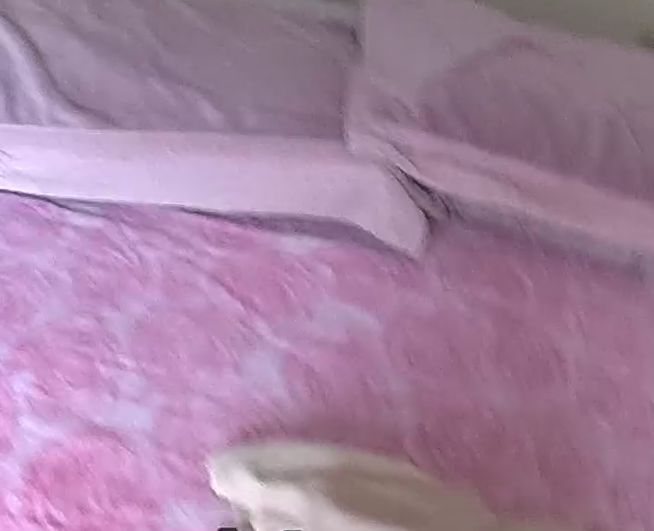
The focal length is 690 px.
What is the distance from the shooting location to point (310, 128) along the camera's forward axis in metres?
0.82

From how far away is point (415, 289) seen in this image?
0.83m

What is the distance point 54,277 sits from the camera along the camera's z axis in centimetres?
71.5

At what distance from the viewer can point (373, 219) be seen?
82.7 cm

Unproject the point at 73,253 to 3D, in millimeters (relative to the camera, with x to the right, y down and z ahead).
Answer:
(-287, -19, 750)

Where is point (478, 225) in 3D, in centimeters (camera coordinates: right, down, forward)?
(21.2, -6.0, 95.5)

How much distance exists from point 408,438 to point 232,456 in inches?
7.46

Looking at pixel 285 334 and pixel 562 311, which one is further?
pixel 562 311

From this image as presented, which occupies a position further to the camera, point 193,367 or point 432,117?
point 432,117

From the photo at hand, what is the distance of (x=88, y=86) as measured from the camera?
0.79 metres

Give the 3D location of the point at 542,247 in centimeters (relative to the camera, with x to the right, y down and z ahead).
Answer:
(31.0, -3.3, 96.4)

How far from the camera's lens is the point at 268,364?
67.9cm

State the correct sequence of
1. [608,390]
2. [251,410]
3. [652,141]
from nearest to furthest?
1. [251,410]
2. [608,390]
3. [652,141]

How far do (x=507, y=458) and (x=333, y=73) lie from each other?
0.54 meters

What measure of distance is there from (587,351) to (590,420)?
0.385ft

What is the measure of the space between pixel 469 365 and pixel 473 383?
25 mm

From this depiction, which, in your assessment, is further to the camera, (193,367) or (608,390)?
(608,390)

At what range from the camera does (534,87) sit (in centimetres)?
91.2

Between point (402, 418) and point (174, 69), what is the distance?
1.678 feet

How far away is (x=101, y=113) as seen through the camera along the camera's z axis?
30.78 inches

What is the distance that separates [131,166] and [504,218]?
493mm

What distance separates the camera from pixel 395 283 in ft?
2.72

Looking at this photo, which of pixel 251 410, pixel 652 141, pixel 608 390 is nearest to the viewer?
pixel 251 410
